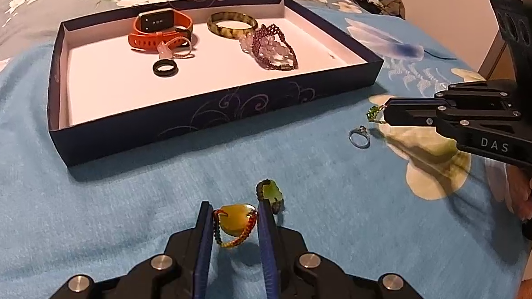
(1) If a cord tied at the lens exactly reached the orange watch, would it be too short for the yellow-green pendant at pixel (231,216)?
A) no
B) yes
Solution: A)
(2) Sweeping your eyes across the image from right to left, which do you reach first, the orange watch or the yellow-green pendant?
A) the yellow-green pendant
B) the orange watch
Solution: A)
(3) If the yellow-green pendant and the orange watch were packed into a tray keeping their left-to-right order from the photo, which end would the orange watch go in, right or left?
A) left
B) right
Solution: A)
